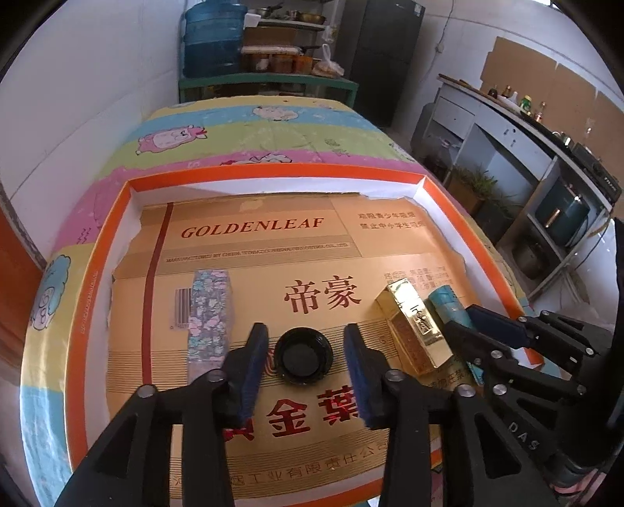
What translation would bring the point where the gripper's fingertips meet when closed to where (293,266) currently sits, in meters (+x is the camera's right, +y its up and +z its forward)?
(-0.010, 0.036, 0.031)

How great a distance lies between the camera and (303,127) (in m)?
0.352

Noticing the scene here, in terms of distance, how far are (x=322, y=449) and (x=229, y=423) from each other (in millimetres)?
62

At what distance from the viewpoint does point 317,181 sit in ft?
0.699

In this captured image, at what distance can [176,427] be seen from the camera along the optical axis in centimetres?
8.8

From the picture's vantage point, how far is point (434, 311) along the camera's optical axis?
0.156 meters

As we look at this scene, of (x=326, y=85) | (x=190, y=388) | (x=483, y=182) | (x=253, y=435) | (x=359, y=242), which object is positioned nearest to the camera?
(x=190, y=388)

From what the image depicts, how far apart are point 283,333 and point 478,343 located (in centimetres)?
12.0

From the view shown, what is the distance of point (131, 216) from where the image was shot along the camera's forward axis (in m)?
0.162

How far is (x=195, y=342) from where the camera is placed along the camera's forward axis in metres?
0.101

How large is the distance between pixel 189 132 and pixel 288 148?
174 mm

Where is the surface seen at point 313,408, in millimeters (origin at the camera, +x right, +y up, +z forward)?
(3, -73, 111)

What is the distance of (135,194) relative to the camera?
0.547 feet

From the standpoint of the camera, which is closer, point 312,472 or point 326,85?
point 312,472

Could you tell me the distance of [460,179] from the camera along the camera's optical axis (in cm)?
109.5

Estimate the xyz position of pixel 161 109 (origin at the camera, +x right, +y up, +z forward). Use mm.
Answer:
(-360, 391, 413)

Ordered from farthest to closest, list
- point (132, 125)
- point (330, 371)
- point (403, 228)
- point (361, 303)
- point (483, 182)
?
point (483, 182) → point (132, 125) → point (403, 228) → point (361, 303) → point (330, 371)

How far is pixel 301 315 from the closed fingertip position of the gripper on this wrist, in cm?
1.2

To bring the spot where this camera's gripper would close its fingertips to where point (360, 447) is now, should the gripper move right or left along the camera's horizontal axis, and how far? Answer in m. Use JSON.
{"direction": "right", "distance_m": 0.028}

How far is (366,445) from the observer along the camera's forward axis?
0.327 feet

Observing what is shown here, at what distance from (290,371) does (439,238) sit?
0.187m

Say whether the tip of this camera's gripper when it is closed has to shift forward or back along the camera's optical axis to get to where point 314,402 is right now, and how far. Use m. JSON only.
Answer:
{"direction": "back", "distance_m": 0.018}

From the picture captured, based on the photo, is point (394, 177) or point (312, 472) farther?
point (394, 177)

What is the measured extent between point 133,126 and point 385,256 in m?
0.536

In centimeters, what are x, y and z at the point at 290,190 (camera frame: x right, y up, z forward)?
(-1.6, 7.1, 21.3)

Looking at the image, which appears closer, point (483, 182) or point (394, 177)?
point (394, 177)

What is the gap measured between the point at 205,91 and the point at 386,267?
1864mm
